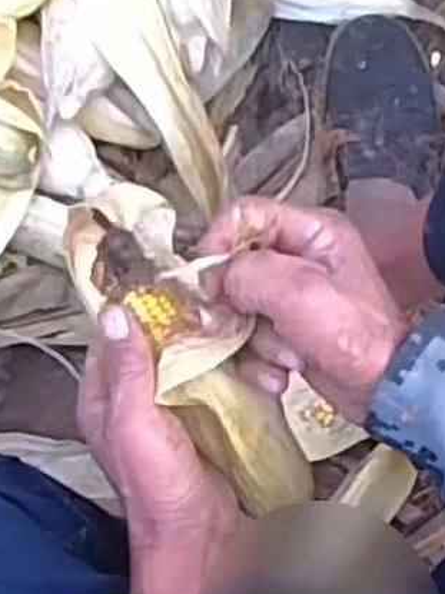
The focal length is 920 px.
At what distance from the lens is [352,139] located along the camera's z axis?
81.6cm

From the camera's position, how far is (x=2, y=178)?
884 mm

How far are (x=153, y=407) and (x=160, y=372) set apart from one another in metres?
0.018

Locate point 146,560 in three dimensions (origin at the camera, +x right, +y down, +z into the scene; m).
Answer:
(-0.039, 0.134, 0.460)

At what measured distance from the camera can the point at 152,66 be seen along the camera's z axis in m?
0.870

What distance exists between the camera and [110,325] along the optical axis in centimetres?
47.5

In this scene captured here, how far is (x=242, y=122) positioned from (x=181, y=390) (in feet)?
1.657

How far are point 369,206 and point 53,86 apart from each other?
303mm

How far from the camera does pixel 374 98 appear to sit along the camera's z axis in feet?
2.717

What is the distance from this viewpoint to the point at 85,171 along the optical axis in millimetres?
915

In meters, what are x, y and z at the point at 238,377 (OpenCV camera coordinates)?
(0.009, 0.043, 0.487)

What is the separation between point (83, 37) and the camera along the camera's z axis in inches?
34.31

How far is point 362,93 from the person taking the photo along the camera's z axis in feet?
2.715

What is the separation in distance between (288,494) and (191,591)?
9.0 cm

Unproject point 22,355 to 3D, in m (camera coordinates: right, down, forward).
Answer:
(-0.184, 0.057, 0.883)

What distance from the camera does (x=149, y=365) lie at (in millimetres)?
474
